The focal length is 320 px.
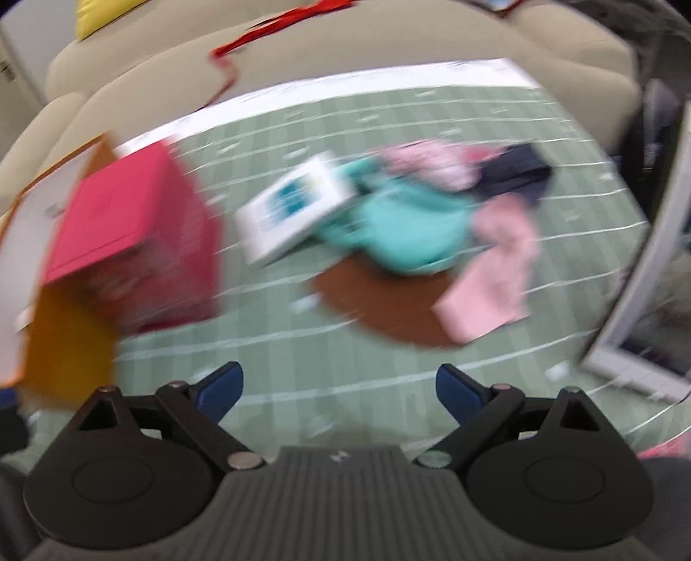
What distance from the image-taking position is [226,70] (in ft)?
1.78

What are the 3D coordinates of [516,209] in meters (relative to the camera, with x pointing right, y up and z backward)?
(0.145, 0.066, -0.232)

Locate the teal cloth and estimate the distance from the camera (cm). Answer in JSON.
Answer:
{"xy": [406, 234], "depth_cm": 24.1}

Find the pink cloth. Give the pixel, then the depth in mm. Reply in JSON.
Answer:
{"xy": [496, 276], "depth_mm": 234}

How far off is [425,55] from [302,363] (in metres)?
0.57

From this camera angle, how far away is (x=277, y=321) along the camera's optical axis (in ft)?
0.85

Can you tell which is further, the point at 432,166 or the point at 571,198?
the point at 571,198

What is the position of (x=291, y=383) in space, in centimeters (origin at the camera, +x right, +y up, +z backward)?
(-3.7, -7.0, -23.5)

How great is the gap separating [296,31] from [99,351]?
73.1 cm

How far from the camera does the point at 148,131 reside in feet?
1.54

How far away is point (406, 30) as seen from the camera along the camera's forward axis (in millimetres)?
514

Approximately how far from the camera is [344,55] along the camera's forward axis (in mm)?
484

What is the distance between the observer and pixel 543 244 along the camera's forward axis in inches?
10.18

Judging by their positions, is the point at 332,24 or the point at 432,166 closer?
the point at 432,166

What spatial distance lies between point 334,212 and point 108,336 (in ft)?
0.81

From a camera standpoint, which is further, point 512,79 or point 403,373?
point 512,79

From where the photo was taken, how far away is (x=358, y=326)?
0.25 meters

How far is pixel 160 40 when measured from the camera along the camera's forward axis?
29.39 inches

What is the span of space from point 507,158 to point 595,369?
0.687ft
